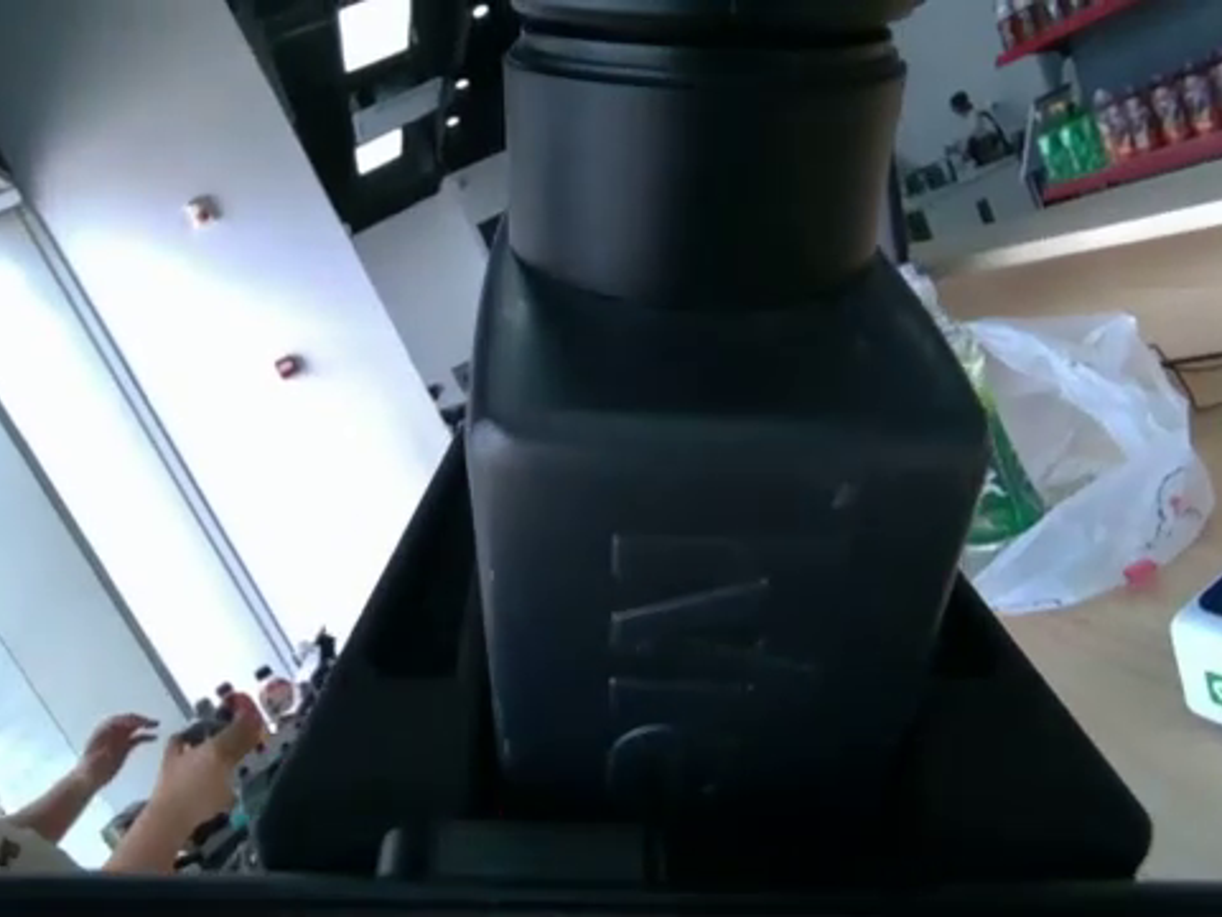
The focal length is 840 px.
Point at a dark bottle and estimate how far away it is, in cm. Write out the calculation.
Pixel: (729, 429)
Opposite edges: (473, 406), (984, 422)
Span in pixels = √((984 − 473)² + (422 − 406)²) = 511 px
Actual span ≈ 3.5 cm
Distance from the camera = focal length × actual span ÷ span in pixels = 840 × 3.5 ÷ 511 = 5.8 cm
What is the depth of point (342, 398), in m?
3.588
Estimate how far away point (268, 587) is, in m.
3.492
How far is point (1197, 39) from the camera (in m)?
2.156
